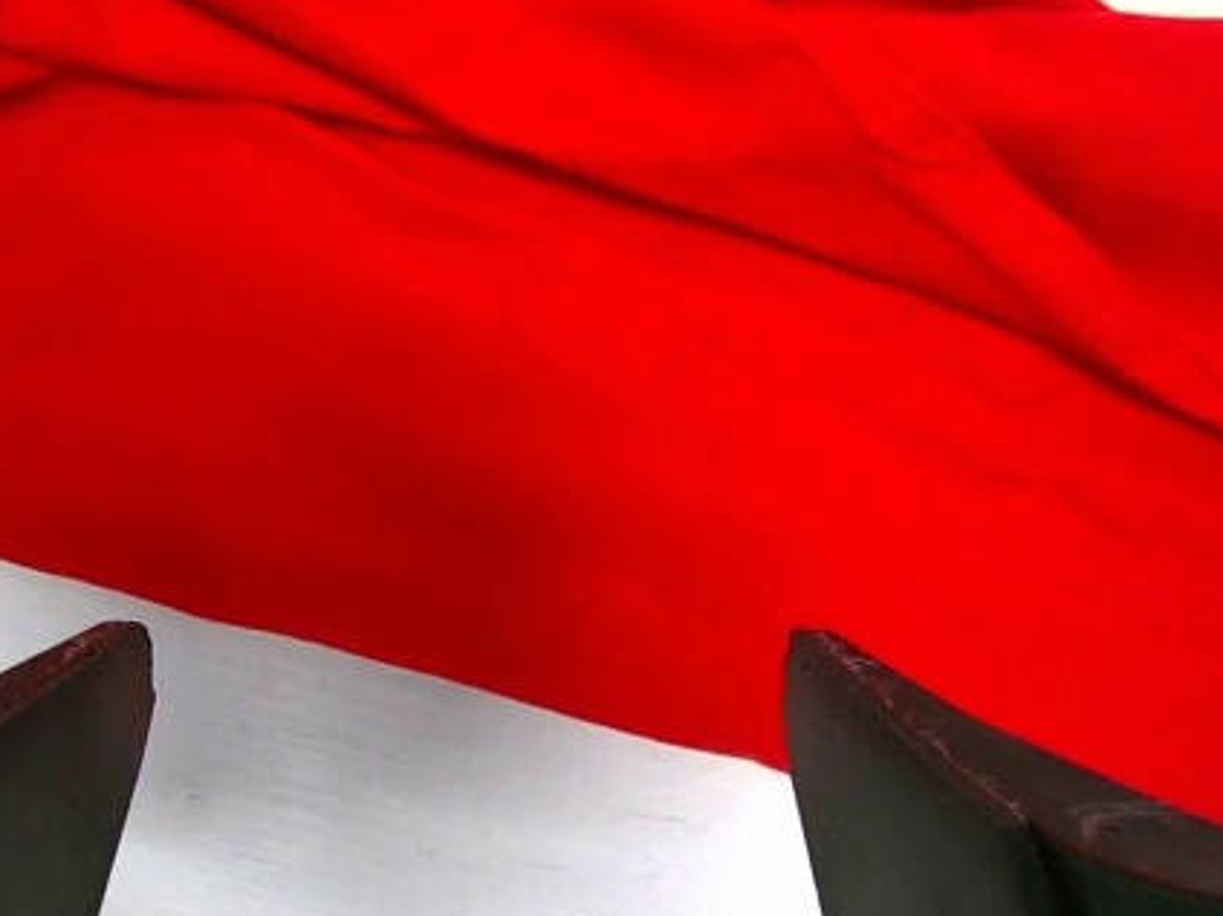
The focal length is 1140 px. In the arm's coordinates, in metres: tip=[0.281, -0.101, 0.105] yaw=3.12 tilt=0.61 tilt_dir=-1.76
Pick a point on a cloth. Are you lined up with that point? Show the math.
Cloth: at (539, 261)
Where the gripper would land if it went straight down: (430, 480)
Gap right in the picture ≈ 0.023 m
Gap up in the picture ≈ 0.046 m
Picture right, in the arm's axes = (cos(yaw), sin(yaw)) = (cos(3.12), sin(3.12)) = (-1.000, 0.022)
Picture up, in the arm's axes = (-sin(yaw), cos(yaw)) = (-0.022, -1.000)
Move = gap right * picture right + gap up * picture up = 0.023 * (-1.000, 0.022) + 0.046 * (-0.022, -1.000) = (-0.024, -0.045) m
New position = tip + move = (0.281, -0.101) + (-0.024, -0.045) = (0.257, -0.146) m
Length of the move = sqrt((-0.024)^2 + (-0.045)^2) = 0.051 m
Lined up (within 0.02 m)? 0.051 >= 0.02, so no
